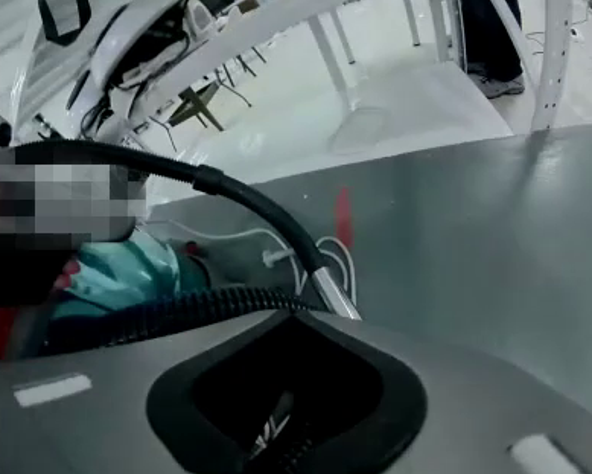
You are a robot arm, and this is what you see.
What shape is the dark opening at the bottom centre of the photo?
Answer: It is roughly a diamond with rounded corners.
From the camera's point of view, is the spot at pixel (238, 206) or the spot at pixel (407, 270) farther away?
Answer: the spot at pixel (238, 206)
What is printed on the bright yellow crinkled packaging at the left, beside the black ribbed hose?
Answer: The packaging is teal, not yellow.
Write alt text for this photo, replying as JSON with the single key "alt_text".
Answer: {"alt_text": "A tilted close-up of robotic equipment with black hoses and a dark opening, in front of a grey surface, with a pale floor and a person's shoe in the background."}
